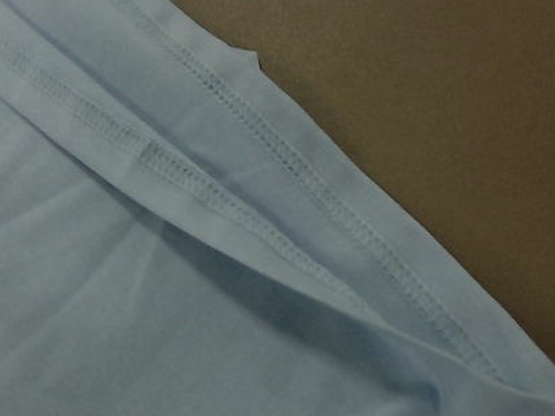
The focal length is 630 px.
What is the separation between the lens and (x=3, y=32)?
0.816ft

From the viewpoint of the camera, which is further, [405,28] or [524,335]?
[405,28]

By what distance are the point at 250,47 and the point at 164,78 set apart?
3.4 centimetres

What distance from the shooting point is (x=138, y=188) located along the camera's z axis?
0.713ft

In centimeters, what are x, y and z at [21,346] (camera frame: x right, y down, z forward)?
(-8.5, 4.6, 20.8)

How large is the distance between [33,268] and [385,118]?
130mm

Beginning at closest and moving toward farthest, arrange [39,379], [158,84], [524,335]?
1. [524,335]
2. [39,379]
3. [158,84]

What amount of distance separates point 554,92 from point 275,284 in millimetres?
108

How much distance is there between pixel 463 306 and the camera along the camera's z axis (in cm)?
18.8

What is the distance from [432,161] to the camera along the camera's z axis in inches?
8.04

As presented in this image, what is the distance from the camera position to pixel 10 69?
0.797 feet

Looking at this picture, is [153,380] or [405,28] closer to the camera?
[153,380]

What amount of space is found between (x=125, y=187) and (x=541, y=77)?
0.468 feet

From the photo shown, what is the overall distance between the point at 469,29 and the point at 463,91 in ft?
0.077

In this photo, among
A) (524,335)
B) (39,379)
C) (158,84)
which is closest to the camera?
(524,335)

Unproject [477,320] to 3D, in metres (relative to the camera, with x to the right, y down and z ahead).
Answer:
(0.058, 0.033, 0.186)

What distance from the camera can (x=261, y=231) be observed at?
0.675 feet

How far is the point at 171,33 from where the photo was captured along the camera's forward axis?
235mm

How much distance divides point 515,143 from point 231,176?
0.092m

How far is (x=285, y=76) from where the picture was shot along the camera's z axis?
0.223m

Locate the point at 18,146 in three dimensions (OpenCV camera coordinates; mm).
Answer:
(-96, -23, 232)

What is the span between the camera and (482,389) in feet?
0.593

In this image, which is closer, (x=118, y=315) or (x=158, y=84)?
(x=118, y=315)
